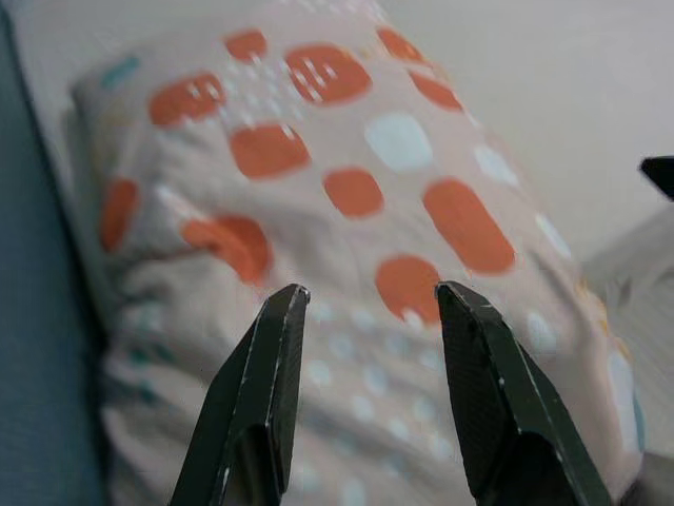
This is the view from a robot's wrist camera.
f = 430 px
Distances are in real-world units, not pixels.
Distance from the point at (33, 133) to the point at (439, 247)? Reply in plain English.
The straight-line distance between the point at (439, 247) and the point at (33, 133) is 46.1 cm.
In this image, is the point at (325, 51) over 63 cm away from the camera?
No.
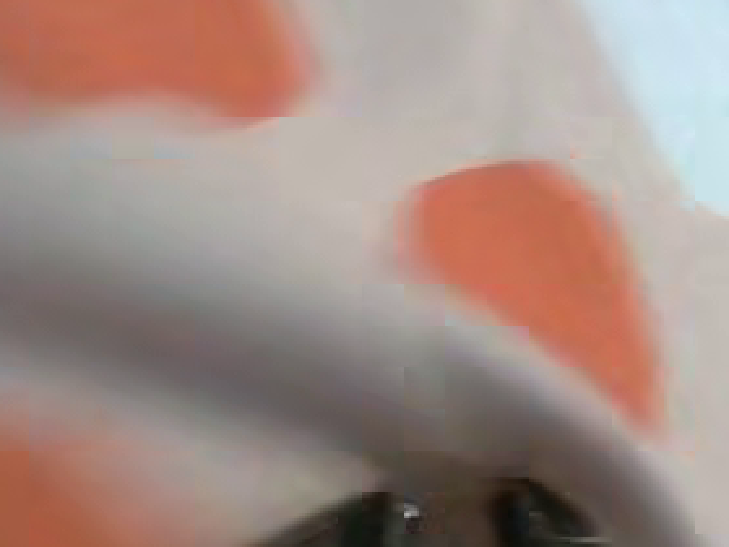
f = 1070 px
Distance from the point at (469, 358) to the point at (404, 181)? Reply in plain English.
The straight-line distance between the point at (404, 181) and the point at (469, 358) is 2.3 cm.
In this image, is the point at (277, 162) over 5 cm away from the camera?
Yes.
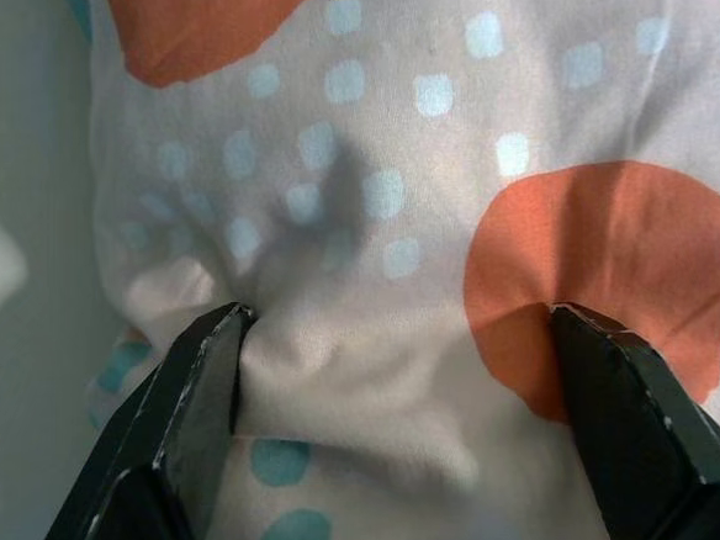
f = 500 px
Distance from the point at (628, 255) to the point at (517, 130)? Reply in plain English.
The straight-line distance between the point at (517, 130) and the point at (628, 255) is 3.4 cm.
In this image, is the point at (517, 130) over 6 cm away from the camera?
Yes.
